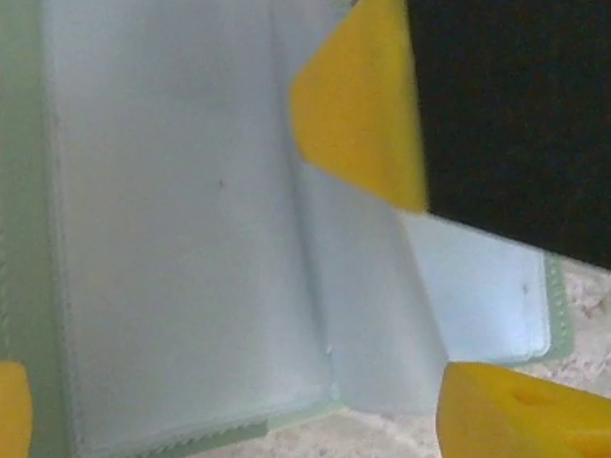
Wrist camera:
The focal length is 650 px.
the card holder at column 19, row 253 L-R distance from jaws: left 0.041 m
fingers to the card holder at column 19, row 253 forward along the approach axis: 0.034 m
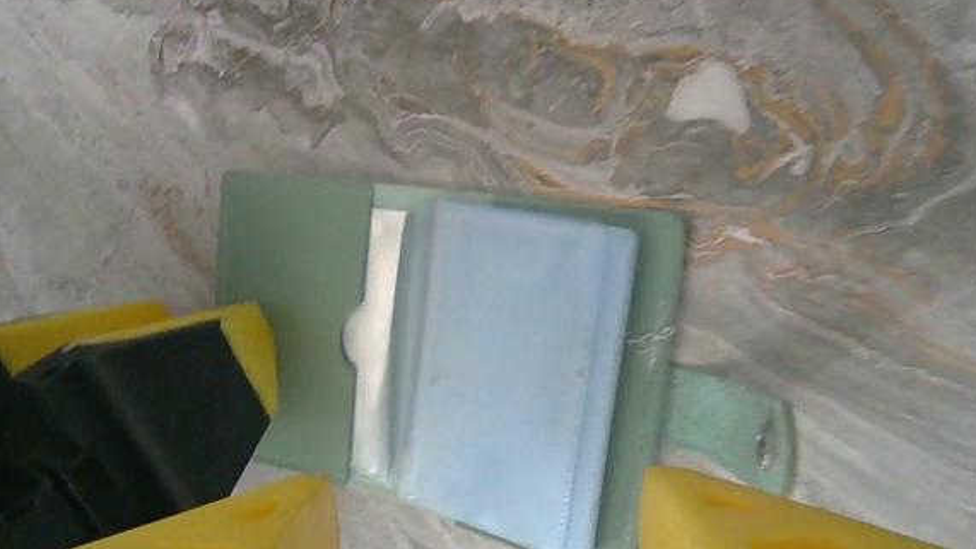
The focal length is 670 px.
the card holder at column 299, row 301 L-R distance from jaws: left 0.066 m
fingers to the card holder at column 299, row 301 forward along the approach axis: 0.142 m
